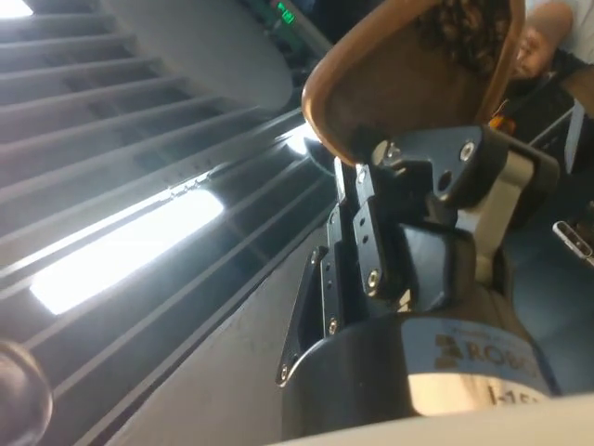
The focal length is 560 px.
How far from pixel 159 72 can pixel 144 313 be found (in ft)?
5.616

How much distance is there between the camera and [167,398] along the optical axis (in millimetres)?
1995

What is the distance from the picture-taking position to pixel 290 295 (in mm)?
2779

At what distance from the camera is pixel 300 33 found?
4671mm

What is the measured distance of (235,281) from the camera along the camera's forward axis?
8.839 feet

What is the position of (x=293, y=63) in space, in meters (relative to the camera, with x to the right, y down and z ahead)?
(-0.047, -1.412, 4.726)

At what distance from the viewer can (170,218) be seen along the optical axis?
2481 millimetres

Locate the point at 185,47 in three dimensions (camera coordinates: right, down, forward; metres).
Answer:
(-0.720, -1.165, 3.578)

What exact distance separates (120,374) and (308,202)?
68.97 inches

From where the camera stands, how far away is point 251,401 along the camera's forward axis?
2.214m

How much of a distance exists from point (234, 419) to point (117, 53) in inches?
87.53

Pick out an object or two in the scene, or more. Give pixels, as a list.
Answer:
- cup [408, 74]

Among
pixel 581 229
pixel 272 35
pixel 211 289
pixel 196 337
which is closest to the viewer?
pixel 581 229

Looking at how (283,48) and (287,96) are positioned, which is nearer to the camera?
(287,96)

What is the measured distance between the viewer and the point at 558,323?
219.3cm

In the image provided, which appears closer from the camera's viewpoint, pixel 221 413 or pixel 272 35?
pixel 221 413

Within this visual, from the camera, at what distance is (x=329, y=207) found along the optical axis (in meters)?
3.609

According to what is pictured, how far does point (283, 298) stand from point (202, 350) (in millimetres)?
611
